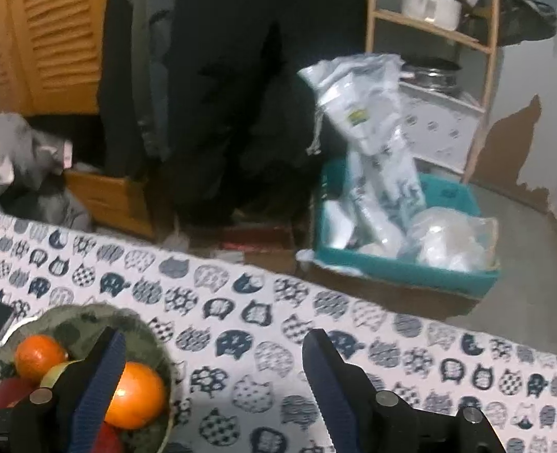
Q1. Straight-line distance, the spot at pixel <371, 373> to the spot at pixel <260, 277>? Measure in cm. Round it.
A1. approx. 18 cm

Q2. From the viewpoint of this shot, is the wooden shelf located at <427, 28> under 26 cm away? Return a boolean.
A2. false

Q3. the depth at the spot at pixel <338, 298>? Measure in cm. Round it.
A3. approx. 37 cm

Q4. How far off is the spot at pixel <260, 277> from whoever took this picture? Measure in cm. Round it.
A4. approx. 39 cm

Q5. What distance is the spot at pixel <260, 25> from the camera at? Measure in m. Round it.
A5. approx. 0.45 m

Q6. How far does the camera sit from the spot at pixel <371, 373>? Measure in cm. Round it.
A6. approx. 32 cm

